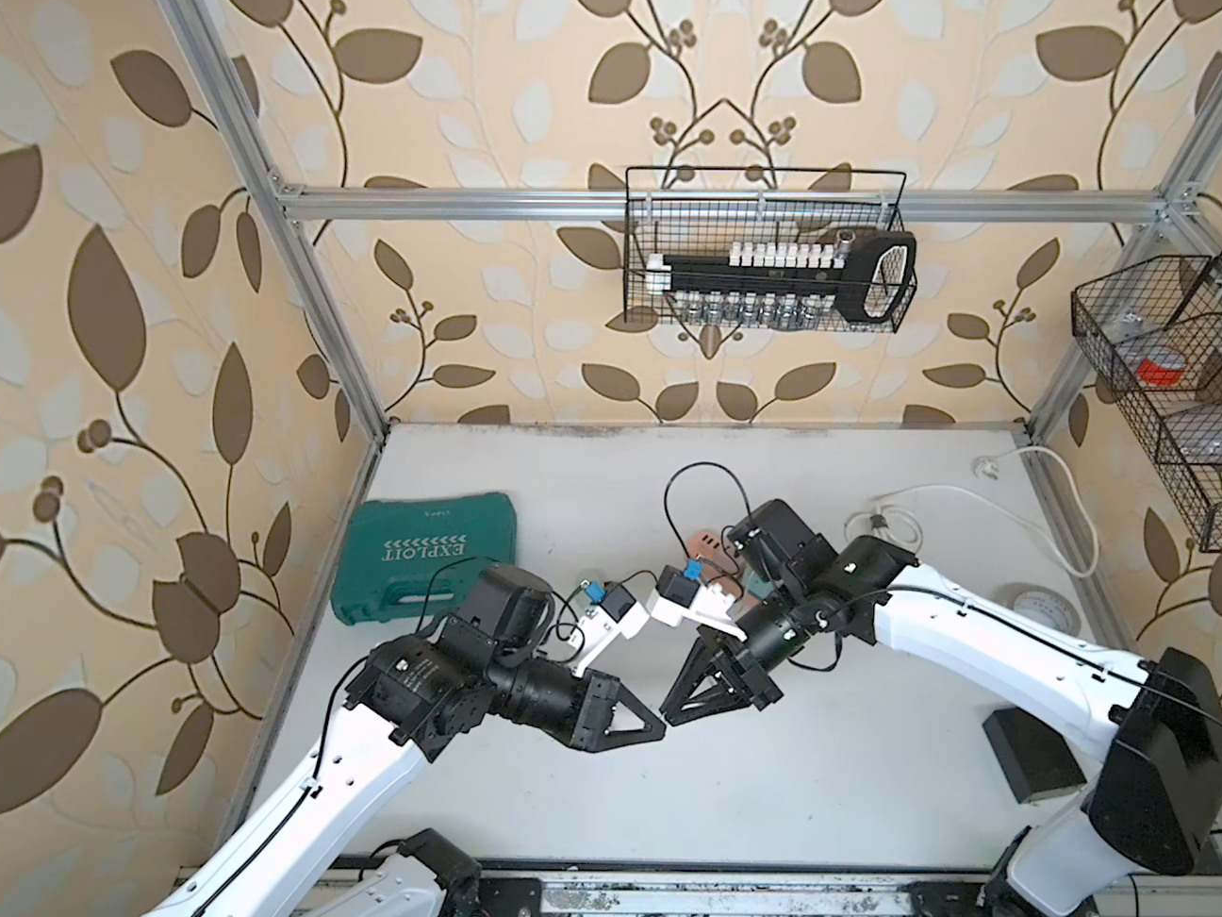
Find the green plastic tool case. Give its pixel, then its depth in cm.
(392, 561), 99.5 cm
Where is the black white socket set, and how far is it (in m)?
(864, 275), 0.855 m
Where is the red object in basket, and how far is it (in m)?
(1152, 372), 0.817 m
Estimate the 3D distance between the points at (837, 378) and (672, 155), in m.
0.468
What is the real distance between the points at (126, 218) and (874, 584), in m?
0.813
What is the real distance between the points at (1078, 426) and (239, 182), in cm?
130.3
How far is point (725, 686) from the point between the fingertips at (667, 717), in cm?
6.5
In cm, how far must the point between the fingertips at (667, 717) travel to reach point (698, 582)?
13.6
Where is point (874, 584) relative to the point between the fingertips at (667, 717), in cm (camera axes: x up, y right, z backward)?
13.8, 16.9, 9.4
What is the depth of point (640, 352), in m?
1.138
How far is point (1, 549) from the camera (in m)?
0.578
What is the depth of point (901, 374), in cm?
117.3
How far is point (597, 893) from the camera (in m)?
0.770
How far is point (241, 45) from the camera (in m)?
0.810
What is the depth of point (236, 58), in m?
0.823
